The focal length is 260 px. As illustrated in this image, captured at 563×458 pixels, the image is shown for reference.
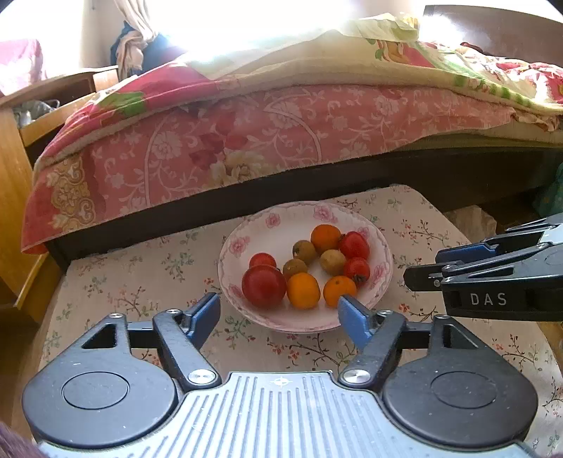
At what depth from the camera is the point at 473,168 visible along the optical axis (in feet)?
1.464

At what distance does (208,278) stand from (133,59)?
257.2cm

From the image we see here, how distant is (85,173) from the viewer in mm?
292

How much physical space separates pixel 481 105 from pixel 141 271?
689mm

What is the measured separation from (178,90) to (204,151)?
0.295 feet

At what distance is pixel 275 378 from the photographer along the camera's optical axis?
6.1cm

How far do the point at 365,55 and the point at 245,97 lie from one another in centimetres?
30.0

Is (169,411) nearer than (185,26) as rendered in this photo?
Yes

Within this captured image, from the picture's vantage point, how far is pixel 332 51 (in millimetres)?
335

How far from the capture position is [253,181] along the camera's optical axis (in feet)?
1.168

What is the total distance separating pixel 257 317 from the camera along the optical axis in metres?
0.224

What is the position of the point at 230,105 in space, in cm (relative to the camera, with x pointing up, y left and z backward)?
(17.5, 6.7, -31.3)

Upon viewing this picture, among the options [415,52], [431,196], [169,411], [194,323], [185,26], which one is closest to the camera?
[169,411]

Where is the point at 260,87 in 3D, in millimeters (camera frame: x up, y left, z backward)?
(201, 27, -311)

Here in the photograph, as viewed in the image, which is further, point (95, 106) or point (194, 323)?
point (95, 106)

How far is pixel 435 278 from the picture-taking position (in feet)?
0.494

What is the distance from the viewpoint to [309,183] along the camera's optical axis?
1.235 feet

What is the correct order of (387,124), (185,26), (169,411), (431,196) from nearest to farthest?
(169,411)
(387,124)
(431,196)
(185,26)

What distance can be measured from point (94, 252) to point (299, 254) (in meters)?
0.326

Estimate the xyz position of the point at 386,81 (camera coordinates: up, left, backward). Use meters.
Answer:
(0.249, -0.168, -0.341)

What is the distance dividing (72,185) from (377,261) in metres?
0.418

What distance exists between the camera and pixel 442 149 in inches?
16.05
